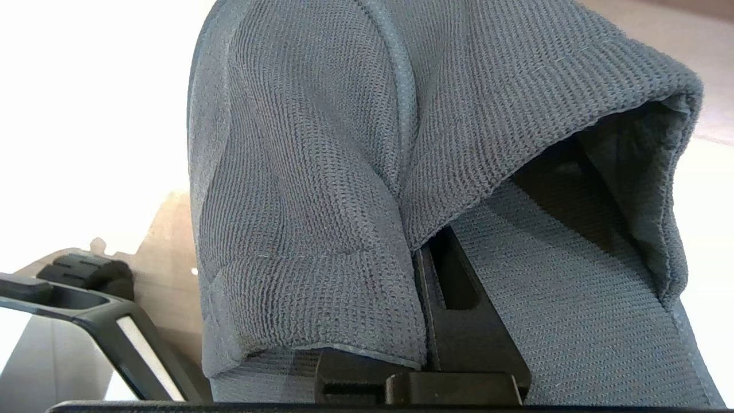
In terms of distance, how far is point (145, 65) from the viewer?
1.782 feet

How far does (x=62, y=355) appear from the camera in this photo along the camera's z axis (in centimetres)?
29.8

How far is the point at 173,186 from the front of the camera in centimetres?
54.2

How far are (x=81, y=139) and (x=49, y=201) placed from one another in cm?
10.0

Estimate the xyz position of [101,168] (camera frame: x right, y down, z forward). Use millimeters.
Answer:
(-389, -58, 535)

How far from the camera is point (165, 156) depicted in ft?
1.78

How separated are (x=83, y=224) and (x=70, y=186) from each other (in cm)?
5.9

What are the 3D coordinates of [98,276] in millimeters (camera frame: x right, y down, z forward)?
(-329, 83, 447)

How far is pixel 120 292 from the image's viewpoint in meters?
0.48

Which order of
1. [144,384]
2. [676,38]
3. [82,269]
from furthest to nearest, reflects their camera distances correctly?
1. [676,38]
2. [82,269]
3. [144,384]

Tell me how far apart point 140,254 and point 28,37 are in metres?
0.35

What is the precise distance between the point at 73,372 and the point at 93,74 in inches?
17.31

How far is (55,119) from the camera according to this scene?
0.53m

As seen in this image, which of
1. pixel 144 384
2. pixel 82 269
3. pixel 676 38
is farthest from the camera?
pixel 676 38

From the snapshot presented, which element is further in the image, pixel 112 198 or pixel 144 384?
pixel 112 198

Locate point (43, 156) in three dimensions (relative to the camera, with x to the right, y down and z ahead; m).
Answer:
(-0.470, -0.075, 0.530)

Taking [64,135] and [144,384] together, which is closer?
[144,384]

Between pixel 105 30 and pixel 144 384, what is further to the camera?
pixel 105 30

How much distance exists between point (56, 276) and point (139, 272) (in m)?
0.12

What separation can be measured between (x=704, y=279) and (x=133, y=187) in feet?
3.04

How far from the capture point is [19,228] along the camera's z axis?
525 mm

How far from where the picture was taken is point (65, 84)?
1.755 ft

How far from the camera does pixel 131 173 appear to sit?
53.8 centimetres
